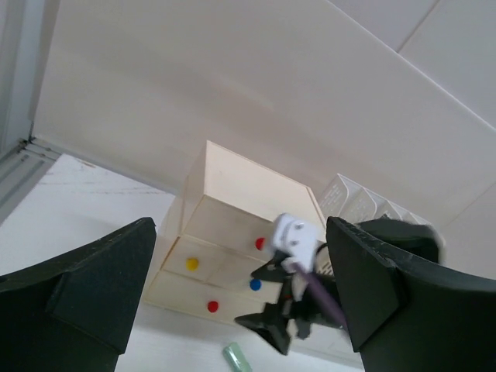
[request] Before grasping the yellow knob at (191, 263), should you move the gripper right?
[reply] No
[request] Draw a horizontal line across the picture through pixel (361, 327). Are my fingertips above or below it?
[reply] Above
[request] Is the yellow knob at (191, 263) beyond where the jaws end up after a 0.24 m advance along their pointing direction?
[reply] No
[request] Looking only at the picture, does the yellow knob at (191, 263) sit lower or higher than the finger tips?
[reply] Lower
